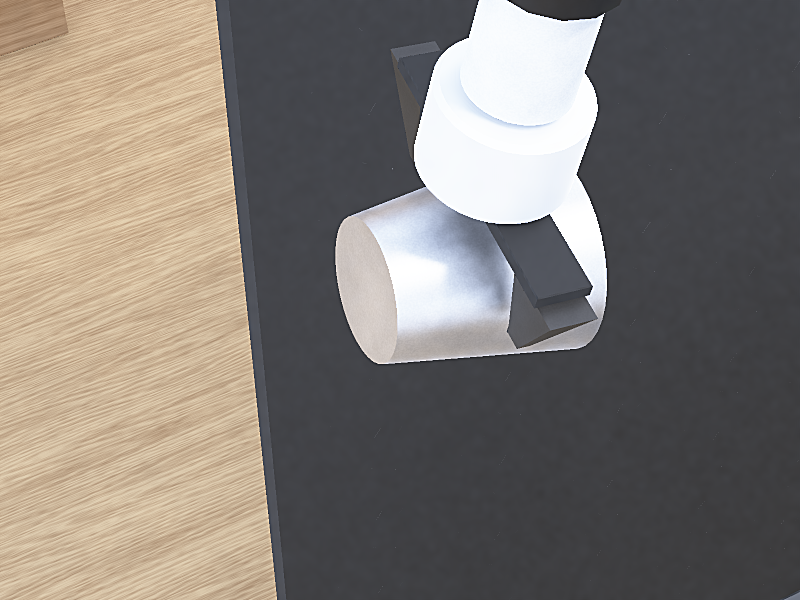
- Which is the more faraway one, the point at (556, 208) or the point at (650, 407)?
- The point at (650, 407)
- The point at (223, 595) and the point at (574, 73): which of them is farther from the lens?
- The point at (223, 595)
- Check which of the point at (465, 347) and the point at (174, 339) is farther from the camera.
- The point at (174, 339)
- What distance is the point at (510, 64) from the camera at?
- 65.1cm
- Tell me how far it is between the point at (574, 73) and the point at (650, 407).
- 86.9cm
